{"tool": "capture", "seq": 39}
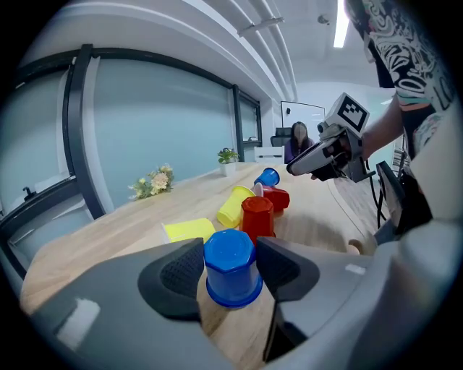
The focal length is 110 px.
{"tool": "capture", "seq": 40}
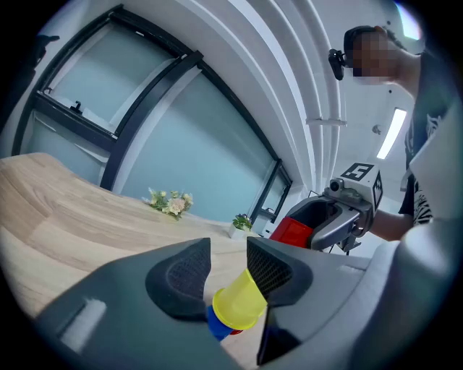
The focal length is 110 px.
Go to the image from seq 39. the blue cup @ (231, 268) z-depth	8.5 centimeters.
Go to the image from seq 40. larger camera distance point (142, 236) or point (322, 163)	Point (322, 163).
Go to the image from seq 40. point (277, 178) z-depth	195.0 centimeters.
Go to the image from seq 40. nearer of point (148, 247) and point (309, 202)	Point (309, 202).
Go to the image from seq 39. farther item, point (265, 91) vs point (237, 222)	Point (265, 91).
